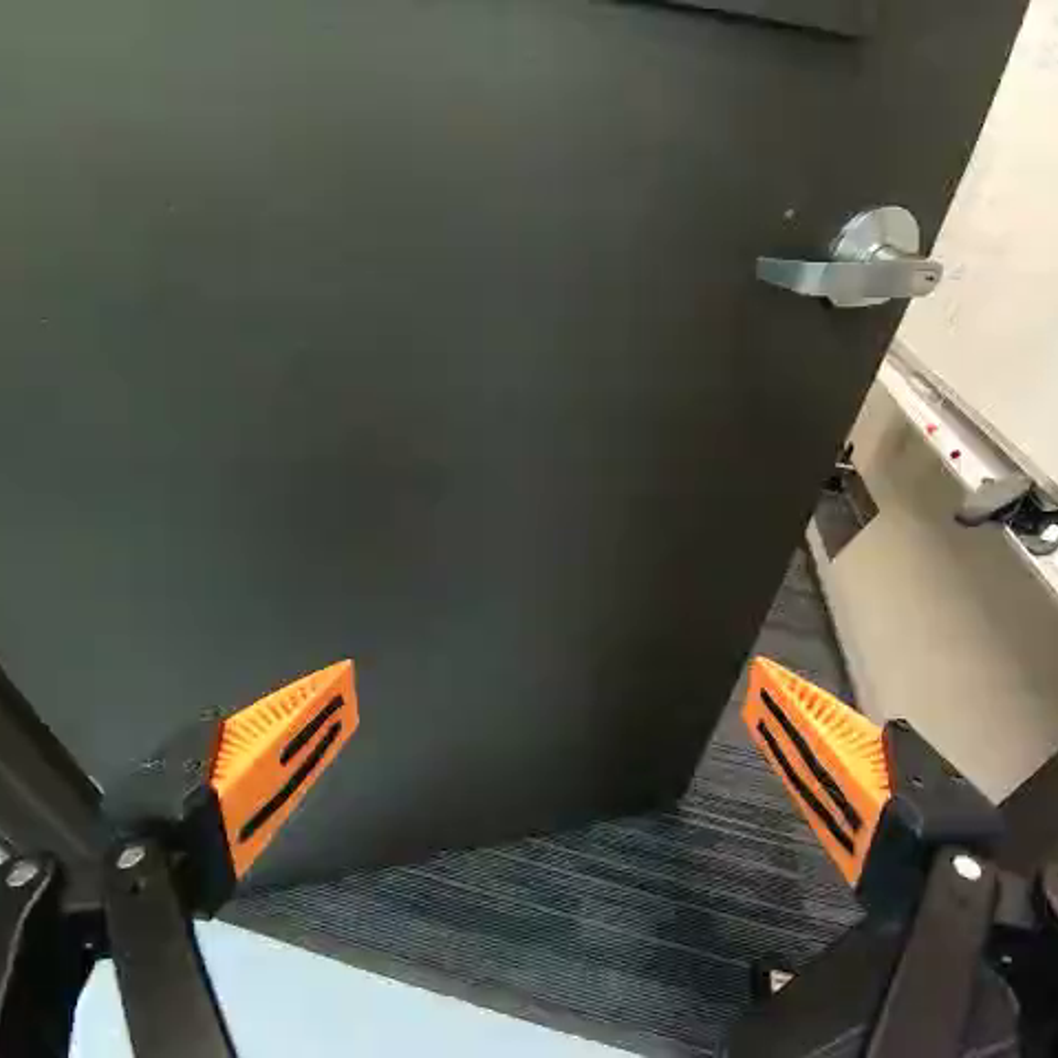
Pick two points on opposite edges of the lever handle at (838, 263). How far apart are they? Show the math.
True span ≈ 15.3 cm
Opposite edges: (761, 279), (917, 248)
Span in pixels = √((917 − 761)² + (279 − 248)²) = 159 px
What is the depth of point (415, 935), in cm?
90.1
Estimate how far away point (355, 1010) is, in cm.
81.5
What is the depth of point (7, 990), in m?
0.08
